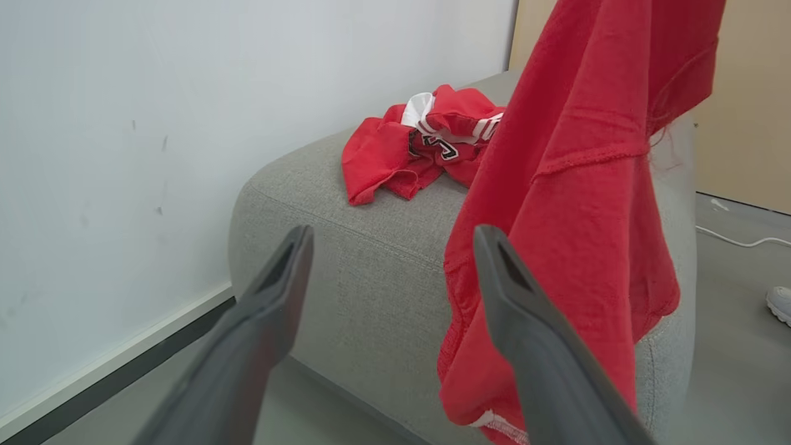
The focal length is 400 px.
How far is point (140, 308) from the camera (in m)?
0.588
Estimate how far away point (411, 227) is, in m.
0.427
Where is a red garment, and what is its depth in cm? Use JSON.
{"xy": [432, 133], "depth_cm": 43.5}
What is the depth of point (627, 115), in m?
0.204
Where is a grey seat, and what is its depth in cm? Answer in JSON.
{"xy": [376, 305], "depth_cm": 42.3}
